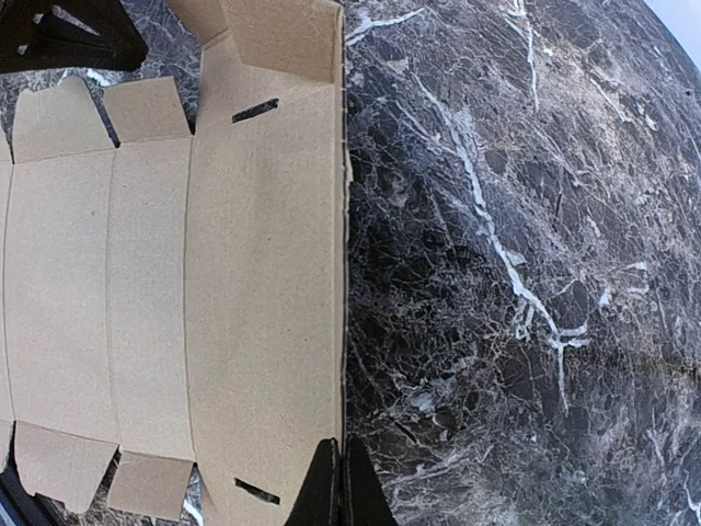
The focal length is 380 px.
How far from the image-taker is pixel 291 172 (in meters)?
0.14

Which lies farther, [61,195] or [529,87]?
[529,87]

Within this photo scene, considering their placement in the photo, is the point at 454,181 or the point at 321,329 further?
the point at 454,181

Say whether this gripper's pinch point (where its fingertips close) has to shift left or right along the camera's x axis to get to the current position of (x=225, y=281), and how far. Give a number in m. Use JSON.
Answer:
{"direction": "left", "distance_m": 0.052}

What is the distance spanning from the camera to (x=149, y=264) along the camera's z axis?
18.1 centimetres

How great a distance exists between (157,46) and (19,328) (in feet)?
0.68

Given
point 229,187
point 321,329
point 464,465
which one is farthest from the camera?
point 464,465

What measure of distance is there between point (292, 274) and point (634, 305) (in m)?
0.23

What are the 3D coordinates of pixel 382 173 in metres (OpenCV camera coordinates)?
(0.023, -0.050, 0.202)

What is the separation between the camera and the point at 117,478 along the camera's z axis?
15.1 cm

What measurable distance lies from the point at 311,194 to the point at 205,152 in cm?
7.6

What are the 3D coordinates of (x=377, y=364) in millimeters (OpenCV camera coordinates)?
(19, 52, 189)

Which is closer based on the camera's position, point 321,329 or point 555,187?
point 321,329

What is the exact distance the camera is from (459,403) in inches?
7.43

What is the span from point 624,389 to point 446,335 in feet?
0.47

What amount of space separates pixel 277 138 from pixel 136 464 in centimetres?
18.3

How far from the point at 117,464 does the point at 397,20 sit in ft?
1.07

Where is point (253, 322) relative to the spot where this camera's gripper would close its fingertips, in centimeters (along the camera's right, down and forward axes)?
(-3.6, -2.8, 5.8)

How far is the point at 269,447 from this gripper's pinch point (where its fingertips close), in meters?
0.06

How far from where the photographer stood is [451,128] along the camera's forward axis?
208mm

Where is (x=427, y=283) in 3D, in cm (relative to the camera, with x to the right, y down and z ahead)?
(4.6, 1.0, 19.6)

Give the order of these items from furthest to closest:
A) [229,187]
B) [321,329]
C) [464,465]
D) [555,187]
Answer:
1. [555,187]
2. [464,465]
3. [229,187]
4. [321,329]

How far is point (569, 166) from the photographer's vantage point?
8.29 inches

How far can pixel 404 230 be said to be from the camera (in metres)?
0.20

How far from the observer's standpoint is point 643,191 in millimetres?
213

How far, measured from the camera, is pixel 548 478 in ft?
0.61

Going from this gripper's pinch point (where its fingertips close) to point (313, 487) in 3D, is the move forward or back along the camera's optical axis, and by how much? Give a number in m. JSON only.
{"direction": "back", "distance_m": 0.025}
